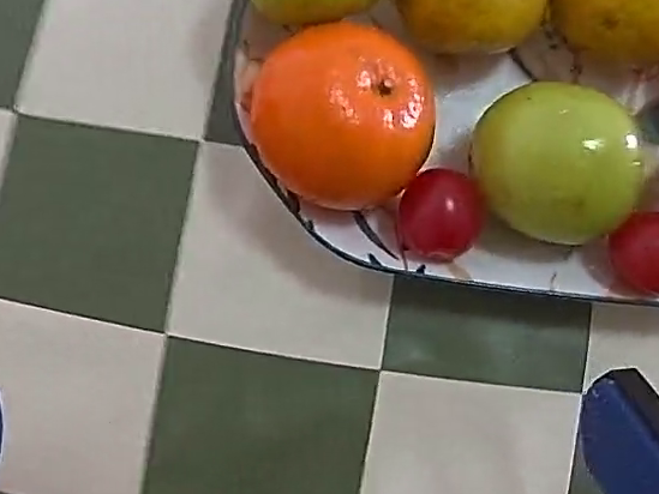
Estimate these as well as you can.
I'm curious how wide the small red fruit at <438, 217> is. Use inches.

The small red fruit at <438, 217> is roughly 1.1 inches across.

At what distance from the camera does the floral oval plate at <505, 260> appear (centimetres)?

From where the picture was taken, the floral oval plate at <505, 260> is about 24.5 centimetres away.

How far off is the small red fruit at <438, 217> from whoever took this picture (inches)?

The camera is separated from the small red fruit at <438, 217> by 9.2 inches.

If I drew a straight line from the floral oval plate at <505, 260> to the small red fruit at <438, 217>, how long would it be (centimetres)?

The direct distance between the floral oval plate at <505, 260> and the small red fruit at <438, 217> works out to 3.3 centimetres.

